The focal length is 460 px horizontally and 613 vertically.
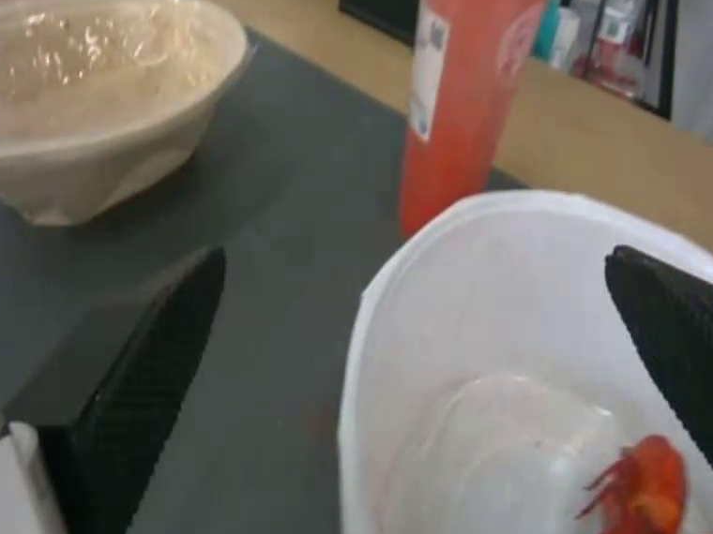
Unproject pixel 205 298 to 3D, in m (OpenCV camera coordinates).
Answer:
(-0.036, 0.006, 0.110)

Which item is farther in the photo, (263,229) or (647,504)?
(263,229)

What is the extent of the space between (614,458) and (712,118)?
279.0cm

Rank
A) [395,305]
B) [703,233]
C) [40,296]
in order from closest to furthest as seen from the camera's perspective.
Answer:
[395,305] → [40,296] → [703,233]

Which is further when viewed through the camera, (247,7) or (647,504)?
(247,7)

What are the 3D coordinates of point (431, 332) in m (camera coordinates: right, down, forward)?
(0.036, 0.023, 0.218)

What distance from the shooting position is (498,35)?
23.5cm

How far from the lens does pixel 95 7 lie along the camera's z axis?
1.108ft

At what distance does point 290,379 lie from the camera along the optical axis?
257 mm

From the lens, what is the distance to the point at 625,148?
50.6 cm

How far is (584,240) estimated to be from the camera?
0.223 metres

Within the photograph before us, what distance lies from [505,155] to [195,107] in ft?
0.990

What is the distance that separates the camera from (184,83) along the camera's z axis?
34.9 centimetres

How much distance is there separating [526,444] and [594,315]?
6.3 cm

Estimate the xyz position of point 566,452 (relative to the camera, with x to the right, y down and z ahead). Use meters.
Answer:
(0.113, 0.075, 0.241)

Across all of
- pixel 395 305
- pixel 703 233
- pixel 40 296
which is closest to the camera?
pixel 395 305

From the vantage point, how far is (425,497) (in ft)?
0.738

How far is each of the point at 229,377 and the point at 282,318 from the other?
0.044 meters

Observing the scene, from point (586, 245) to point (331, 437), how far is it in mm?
149

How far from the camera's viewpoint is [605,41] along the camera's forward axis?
1.037m

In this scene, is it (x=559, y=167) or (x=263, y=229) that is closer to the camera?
(x=263, y=229)

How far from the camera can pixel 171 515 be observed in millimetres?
206

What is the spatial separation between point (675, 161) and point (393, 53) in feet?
1.122
